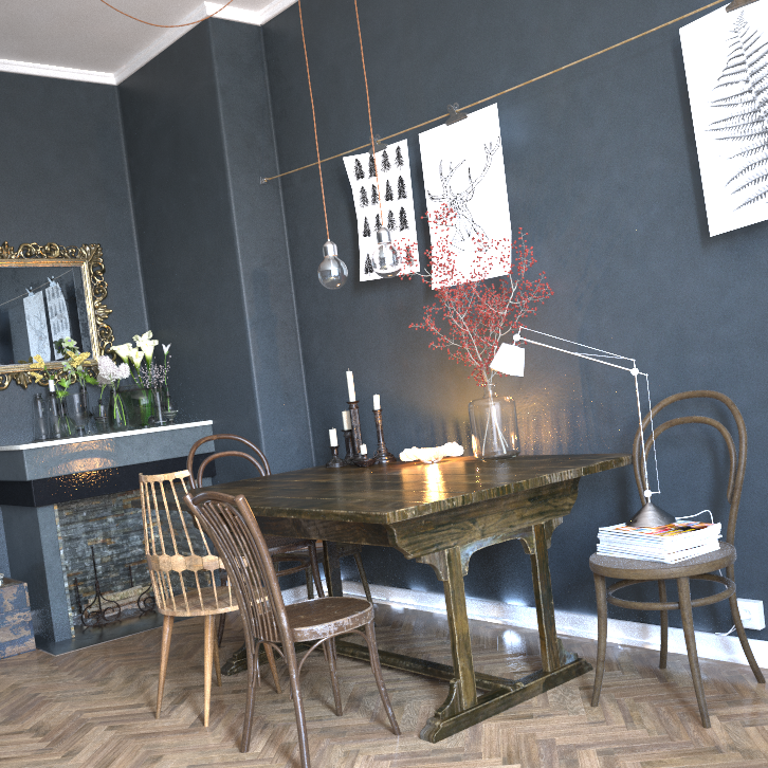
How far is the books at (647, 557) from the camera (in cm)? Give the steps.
Edges: (596, 552), (718, 550)
Actual span ~ 37.5 cm
Span in pixels = sqrt((718 - 596)**2 + (552 - 550)**2) = 122 px
Focal length ~ 940 px
Depth = focal length * actual span / span in pixels = 940 * 37.5 / 122 = 288.9 cm
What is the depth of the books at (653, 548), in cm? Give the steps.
Edges: (599, 548), (719, 536)
Actual span ~ 37.1 cm
Span in pixels = sqrt((719 - 599)**2 + (548 - 536)**2) = 121 px
Depth = focal length * actual span / span in pixels = 940 * 37.1 / 121 = 288.2 cm
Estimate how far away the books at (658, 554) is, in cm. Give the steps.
Edges: (597, 553), (719, 548)
Actual span ~ 37.7 cm
Span in pixels = sqrt((719 - 597)**2 + (553 - 548)**2) = 122 px
Depth = focal length * actual span / span in pixels = 940 * 37.7 / 122 = 290.5 cm
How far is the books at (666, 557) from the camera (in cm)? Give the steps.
Edges: (596, 553), (718, 550)
Actual span ~ 37.5 cm
Span in pixels = sqrt((718 - 596)**2 + (553 - 550)**2) = 122 px
Depth = focal length * actual span / span in pixels = 940 * 37.5 / 122 = 288.9 cm
